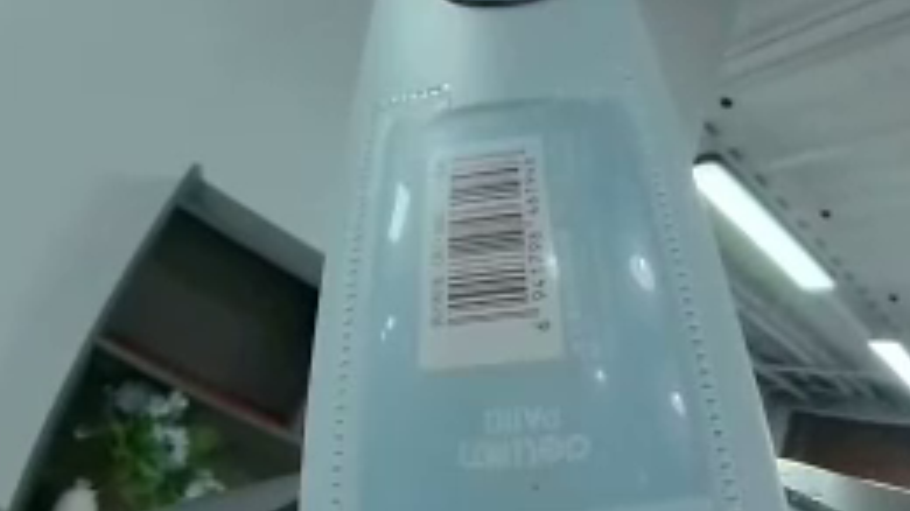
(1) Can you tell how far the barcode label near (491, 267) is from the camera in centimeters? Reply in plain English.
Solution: Maybe 9.5 centimetres.
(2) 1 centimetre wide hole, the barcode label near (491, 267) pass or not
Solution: No
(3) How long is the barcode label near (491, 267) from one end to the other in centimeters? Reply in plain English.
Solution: It's 4.0 centimetres long.
